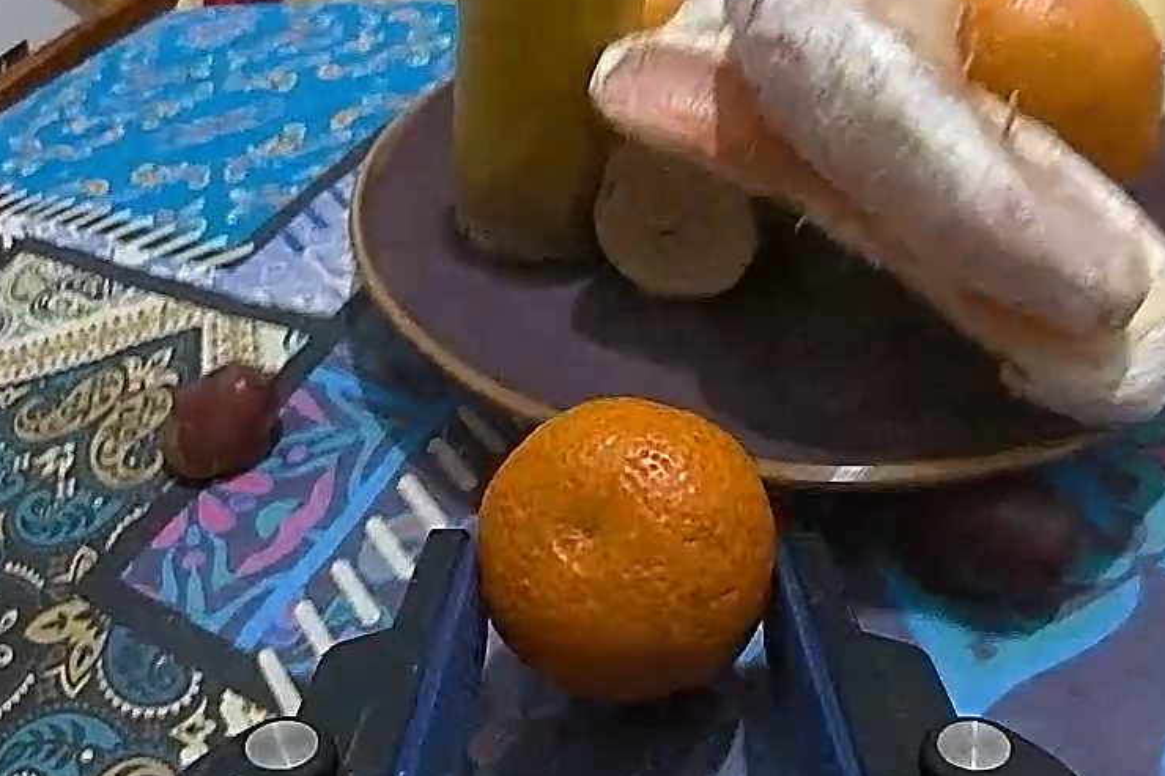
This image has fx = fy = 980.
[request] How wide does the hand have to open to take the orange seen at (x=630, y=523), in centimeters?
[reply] ~3.4 centimeters
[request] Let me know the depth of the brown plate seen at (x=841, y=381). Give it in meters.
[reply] ~0.169 meters
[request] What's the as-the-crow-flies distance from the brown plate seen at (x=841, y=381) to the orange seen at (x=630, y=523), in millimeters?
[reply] ~76 millimeters
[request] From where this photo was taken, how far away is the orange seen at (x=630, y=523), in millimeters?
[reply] ~105 millimeters
